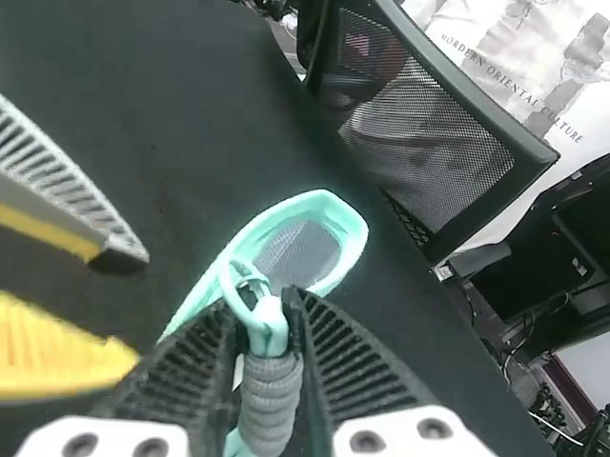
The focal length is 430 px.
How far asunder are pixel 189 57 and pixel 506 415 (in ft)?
1.832

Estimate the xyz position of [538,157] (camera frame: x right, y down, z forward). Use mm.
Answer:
(263, -71, 477)

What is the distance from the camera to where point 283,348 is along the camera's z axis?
118mm

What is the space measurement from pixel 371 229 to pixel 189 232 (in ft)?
0.745

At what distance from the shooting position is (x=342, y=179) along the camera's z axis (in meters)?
0.558

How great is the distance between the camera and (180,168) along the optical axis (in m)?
0.446

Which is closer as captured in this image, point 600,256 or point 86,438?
point 86,438

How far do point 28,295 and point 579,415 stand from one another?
163.2 centimetres

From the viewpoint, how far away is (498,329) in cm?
145.4

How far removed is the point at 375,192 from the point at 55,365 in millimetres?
500

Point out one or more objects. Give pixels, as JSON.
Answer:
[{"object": "zip pull cord", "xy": [250, 284]}]

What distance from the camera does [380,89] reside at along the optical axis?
2.019ft

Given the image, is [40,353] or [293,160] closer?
[40,353]

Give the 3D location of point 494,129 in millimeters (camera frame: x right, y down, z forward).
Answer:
(218, -104, 487)

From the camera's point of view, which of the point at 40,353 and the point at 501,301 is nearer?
the point at 40,353

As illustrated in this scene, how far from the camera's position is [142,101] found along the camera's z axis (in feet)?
1.554

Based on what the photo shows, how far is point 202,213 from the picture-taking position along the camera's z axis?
427 millimetres

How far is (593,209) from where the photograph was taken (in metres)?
1.297
